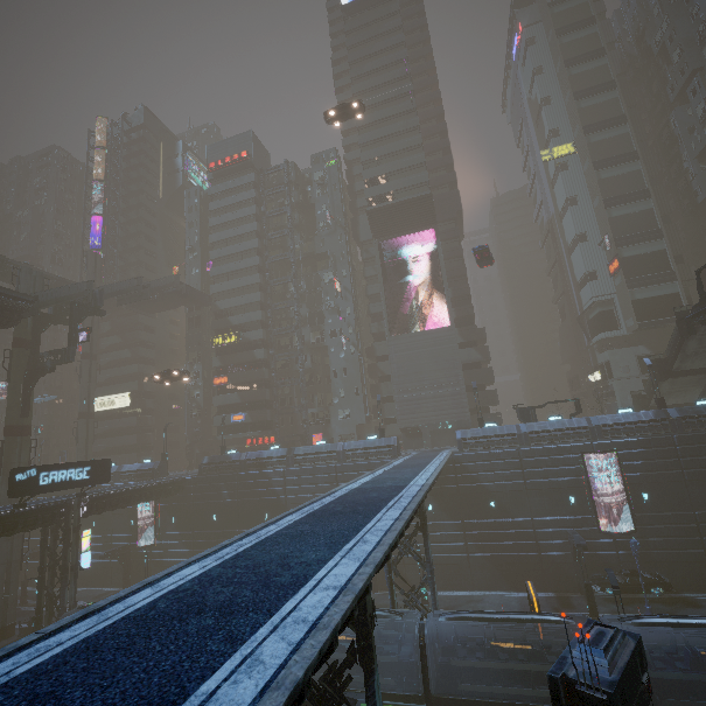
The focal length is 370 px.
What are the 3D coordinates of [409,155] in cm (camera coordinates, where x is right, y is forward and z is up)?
(781, 5232, 2767)

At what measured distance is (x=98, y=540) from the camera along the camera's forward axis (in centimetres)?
4637

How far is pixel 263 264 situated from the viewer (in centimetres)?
5961

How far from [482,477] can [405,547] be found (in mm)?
14540

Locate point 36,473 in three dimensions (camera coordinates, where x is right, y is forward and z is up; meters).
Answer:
(-23.22, 27.42, -8.81)

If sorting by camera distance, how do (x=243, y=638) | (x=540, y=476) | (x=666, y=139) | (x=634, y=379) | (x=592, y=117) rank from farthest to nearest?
1. (x=666, y=139)
2. (x=592, y=117)
3. (x=634, y=379)
4. (x=540, y=476)
5. (x=243, y=638)

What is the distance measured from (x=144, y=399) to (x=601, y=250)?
249 feet

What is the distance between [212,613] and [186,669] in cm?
156

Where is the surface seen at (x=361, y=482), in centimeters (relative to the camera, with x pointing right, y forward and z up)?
(43, 2076, -719)

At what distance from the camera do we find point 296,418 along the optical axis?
55023 millimetres

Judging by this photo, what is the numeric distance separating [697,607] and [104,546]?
58893mm

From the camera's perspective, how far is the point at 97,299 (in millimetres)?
40663

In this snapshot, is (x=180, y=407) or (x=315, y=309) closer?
(x=315, y=309)

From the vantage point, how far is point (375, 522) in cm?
1114

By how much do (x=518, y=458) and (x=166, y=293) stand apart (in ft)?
171

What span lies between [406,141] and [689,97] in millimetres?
40062

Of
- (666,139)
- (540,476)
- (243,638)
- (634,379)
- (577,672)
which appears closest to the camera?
(243,638)

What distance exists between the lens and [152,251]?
71.9m

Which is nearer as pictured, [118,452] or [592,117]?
[592,117]

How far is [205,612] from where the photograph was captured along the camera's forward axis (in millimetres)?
6173

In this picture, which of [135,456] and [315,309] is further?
[135,456]

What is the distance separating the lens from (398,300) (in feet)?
236

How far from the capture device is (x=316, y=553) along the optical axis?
8.68 meters
